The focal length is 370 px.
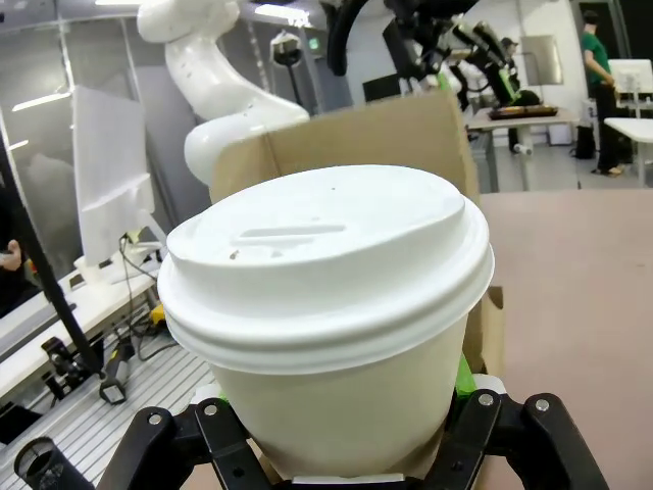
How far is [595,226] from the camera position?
1.488 feet

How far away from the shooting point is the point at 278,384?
0.234 ft

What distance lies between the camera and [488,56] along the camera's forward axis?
0.338m

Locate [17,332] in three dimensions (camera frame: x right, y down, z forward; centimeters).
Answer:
(-75.8, 19.4, 66.9)

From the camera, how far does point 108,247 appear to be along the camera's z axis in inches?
27.03

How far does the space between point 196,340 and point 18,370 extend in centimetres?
79.0

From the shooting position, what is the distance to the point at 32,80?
1689 millimetres

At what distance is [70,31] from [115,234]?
2.422m

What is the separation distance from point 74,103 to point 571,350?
0.797 meters

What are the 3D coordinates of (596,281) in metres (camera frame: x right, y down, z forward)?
(0.302, 0.031, 0.339)

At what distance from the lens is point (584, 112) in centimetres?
417.4

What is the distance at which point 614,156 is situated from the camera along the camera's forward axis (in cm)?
323.9

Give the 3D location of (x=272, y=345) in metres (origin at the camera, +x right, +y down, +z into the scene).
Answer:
(-0.010, 0.016, 0.064)

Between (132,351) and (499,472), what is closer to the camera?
(499,472)

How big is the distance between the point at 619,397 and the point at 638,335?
0.083 m

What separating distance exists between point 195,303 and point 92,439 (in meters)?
0.617

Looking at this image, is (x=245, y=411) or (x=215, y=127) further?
(x=215, y=127)

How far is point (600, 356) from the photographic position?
0.800 ft

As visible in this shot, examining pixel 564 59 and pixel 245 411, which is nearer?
pixel 245 411

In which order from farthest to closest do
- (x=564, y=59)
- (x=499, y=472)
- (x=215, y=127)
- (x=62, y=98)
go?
(x=564, y=59)
(x=62, y=98)
(x=215, y=127)
(x=499, y=472)

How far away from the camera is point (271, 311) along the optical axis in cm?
6.7

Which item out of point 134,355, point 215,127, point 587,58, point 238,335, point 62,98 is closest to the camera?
point 238,335

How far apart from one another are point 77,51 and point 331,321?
304.0 centimetres
